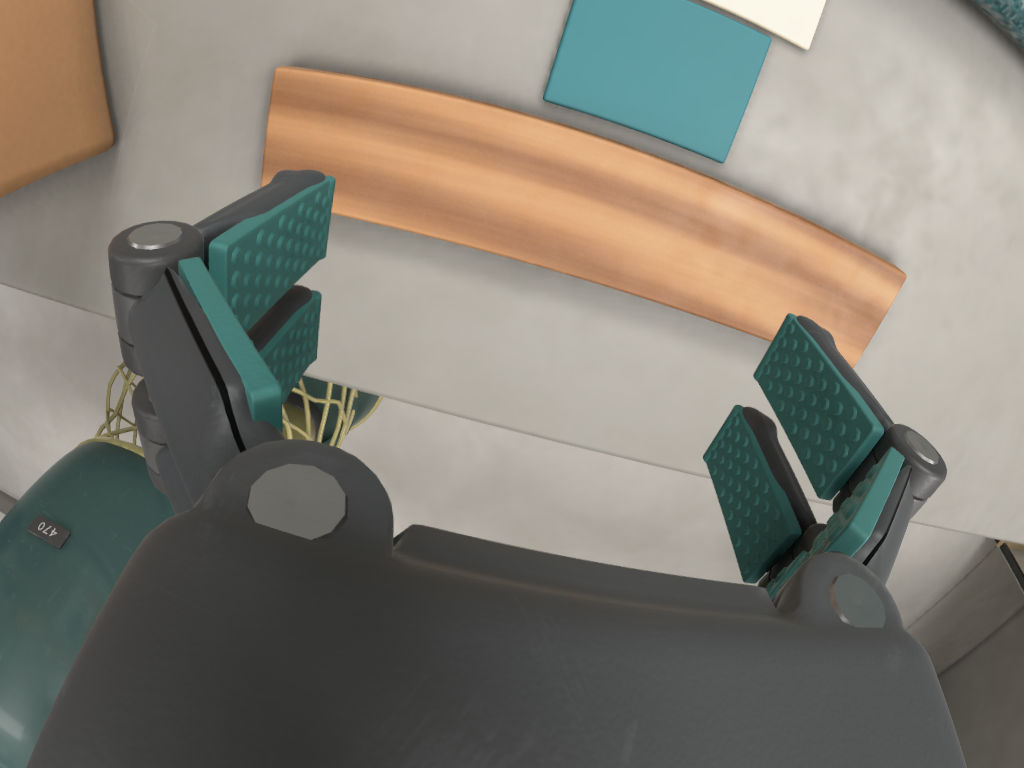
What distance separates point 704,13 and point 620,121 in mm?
87

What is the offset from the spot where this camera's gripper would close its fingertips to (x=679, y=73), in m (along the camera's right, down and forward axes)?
(0.090, -0.170, 0.136)

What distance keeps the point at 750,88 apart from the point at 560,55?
117mm

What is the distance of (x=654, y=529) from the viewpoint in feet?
5.403

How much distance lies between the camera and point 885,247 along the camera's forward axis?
314 millimetres

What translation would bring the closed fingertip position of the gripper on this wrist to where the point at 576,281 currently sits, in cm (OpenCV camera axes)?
(3.5, -5.7, 22.5)

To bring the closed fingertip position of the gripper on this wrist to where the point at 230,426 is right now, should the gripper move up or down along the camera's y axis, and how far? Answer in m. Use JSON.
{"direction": "down", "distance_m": 0.017}

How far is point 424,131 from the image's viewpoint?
283 mm

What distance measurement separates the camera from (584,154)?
0.937ft

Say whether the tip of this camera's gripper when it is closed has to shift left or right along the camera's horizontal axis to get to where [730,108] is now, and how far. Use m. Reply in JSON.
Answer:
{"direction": "right", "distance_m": 0.124}

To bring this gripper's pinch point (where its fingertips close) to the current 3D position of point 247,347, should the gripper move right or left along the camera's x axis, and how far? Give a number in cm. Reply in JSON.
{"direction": "left", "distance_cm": 3.8}

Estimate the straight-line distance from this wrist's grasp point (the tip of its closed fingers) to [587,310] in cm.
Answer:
24.4

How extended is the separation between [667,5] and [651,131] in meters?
0.080

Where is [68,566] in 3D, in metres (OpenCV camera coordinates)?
(-0.501, 0.206, 0.426)

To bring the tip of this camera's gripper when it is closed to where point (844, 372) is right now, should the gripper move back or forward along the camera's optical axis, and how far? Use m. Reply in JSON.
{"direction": "back", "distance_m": 0.031}

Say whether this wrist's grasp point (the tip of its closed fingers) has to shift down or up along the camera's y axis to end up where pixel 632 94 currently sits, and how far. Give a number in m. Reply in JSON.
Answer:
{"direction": "up", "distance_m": 0.158}

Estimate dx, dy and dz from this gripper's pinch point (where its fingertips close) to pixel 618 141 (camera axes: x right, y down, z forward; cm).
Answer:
(5.6, -13.4, 16.5)

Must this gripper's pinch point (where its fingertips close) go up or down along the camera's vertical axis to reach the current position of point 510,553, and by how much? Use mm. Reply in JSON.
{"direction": "down", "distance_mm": 28}

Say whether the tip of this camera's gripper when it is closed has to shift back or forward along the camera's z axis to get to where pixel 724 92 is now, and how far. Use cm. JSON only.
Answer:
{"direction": "forward", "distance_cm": 13.9}

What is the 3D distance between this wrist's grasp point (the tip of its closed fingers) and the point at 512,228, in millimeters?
204
